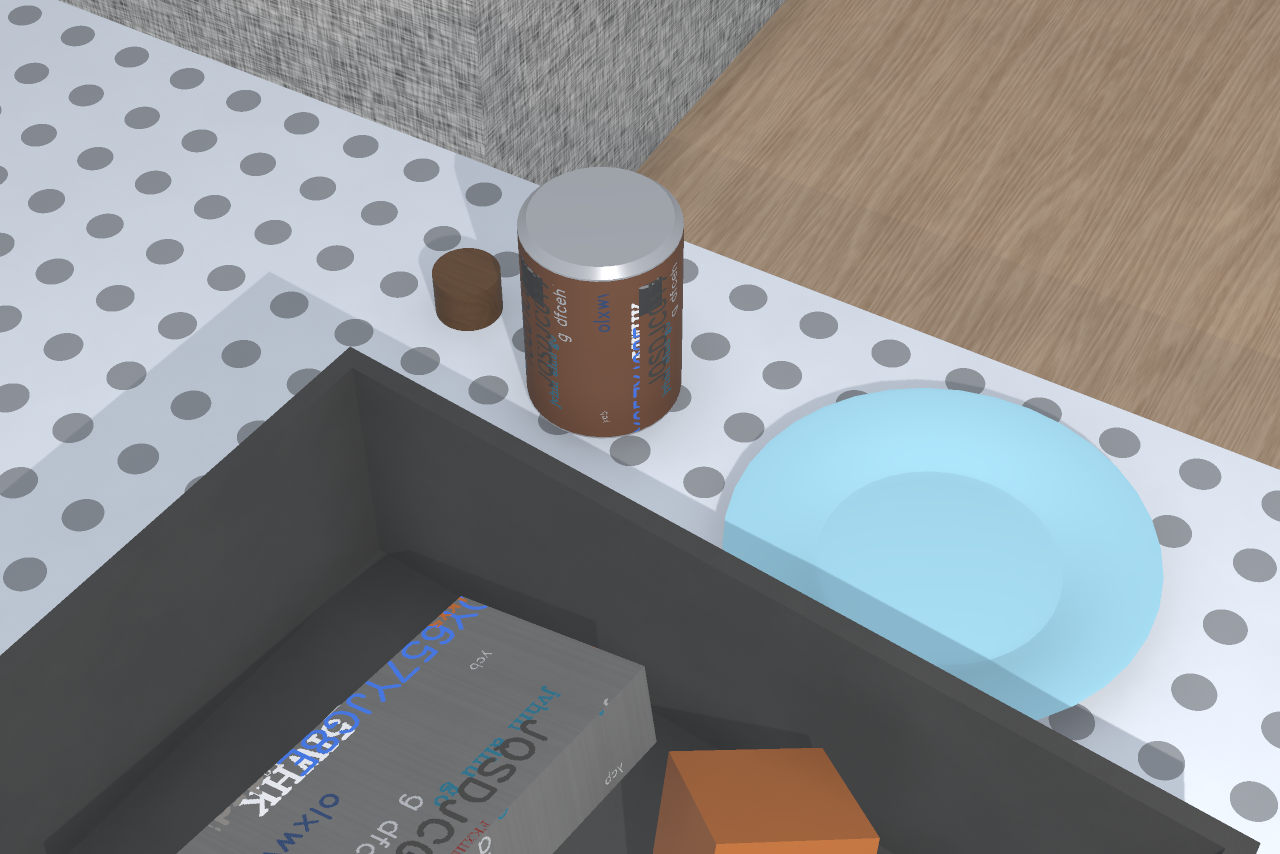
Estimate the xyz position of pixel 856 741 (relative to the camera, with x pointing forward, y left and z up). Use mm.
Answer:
(786, -82, -119)

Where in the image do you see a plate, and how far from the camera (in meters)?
(959, 539), 0.928 meters

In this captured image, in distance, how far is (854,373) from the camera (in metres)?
1.00

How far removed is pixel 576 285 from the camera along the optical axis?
89.8cm

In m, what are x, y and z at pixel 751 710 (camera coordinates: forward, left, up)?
(0.819, -0.044, -0.112)

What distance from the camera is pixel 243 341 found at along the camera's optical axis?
101.9 cm

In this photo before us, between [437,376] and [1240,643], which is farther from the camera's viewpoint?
[437,376]

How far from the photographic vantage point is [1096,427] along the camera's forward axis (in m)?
0.98

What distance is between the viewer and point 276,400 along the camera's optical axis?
3.255 ft

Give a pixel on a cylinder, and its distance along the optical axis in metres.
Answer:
(467, 289), 1.008 metres

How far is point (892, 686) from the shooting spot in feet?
2.46

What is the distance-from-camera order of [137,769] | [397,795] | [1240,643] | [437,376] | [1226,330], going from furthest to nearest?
[1226,330], [437,376], [1240,643], [137,769], [397,795]

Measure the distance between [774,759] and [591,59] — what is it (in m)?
1.17

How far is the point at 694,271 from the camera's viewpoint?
1.05 metres

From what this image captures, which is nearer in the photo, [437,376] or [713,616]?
[713,616]

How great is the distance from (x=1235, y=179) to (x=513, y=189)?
113.7 cm

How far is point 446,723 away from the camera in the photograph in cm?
74.1

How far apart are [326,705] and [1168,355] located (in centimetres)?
117.5

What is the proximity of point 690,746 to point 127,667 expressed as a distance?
229 millimetres
